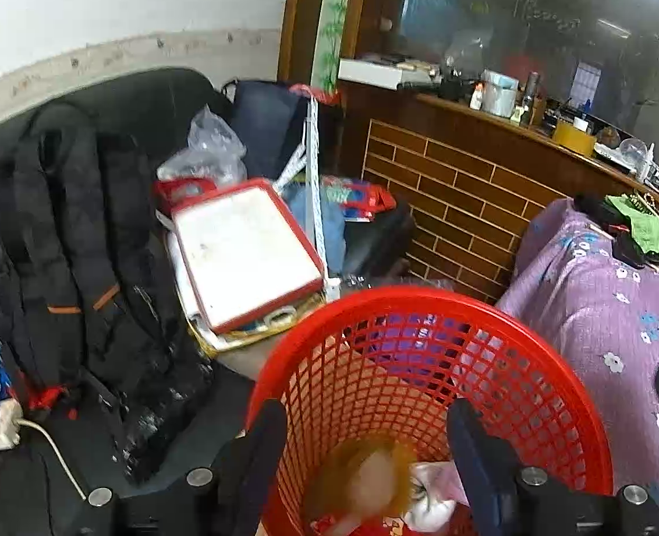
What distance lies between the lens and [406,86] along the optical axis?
2.710 feet

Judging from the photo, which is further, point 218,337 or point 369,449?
point 218,337

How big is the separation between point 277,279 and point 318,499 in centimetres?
39.8

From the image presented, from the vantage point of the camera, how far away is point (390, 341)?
0.236 meters

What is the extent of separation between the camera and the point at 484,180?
842 mm

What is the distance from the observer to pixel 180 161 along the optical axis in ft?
2.540

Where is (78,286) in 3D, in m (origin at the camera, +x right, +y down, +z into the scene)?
(-0.412, 0.015, 0.481)

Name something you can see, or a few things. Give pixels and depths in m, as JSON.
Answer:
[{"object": "red basket", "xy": [574, 387], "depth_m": 0.181}]

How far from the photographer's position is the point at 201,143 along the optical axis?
2.579 ft

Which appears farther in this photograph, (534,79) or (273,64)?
(273,64)

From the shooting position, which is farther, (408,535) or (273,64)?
(273,64)

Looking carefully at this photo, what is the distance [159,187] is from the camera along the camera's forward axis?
75.0 cm

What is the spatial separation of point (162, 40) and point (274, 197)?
2.508 ft

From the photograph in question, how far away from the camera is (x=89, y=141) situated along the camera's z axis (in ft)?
1.439

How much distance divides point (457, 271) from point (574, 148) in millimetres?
496

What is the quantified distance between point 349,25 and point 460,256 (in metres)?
0.778

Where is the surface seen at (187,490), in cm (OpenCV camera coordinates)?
(-3.5, 5.0, 6.7)

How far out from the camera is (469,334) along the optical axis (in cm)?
23.3
